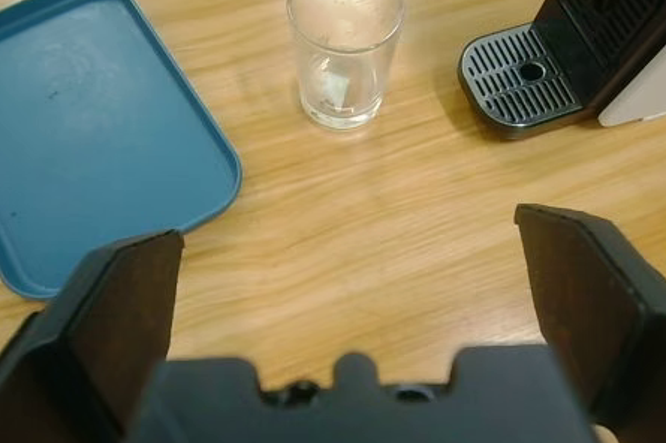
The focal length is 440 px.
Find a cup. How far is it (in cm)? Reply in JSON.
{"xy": [343, 3], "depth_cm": 30.6}
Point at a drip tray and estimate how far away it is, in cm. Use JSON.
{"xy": [514, 81], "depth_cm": 33.0}
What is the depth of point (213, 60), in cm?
35.3
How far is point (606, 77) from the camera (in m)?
0.302
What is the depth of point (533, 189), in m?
0.335
